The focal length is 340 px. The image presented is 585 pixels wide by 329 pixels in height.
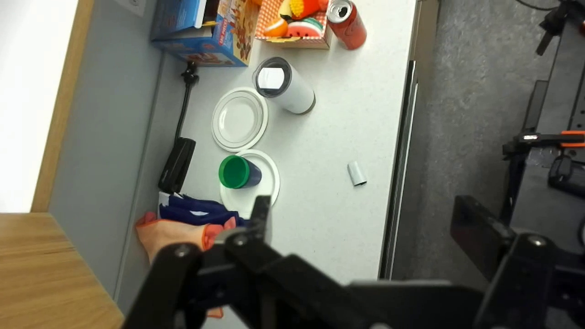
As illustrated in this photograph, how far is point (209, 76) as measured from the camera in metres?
0.970

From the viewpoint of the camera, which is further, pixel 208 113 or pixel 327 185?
pixel 208 113

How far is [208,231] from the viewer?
2.766 ft

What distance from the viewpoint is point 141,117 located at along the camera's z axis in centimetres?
87.5

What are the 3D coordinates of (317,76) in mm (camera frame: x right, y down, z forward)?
(59, -221, 838)

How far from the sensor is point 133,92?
0.840 m

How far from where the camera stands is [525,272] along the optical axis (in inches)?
3.57

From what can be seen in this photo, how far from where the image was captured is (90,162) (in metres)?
0.774

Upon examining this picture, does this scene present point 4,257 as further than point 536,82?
No

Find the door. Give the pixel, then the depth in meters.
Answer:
(50, 274), 0.328 meters

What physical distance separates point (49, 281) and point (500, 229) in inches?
14.86

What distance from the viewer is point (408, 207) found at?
5.283 feet

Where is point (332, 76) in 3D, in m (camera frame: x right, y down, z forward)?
(0.095, -0.217, 0.822)

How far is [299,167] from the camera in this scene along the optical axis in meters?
0.826

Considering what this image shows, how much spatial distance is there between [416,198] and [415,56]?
906mm

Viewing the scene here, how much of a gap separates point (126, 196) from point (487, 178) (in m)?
1.442

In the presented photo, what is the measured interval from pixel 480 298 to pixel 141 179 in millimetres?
937

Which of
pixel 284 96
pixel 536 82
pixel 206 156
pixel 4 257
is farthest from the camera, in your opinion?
pixel 536 82
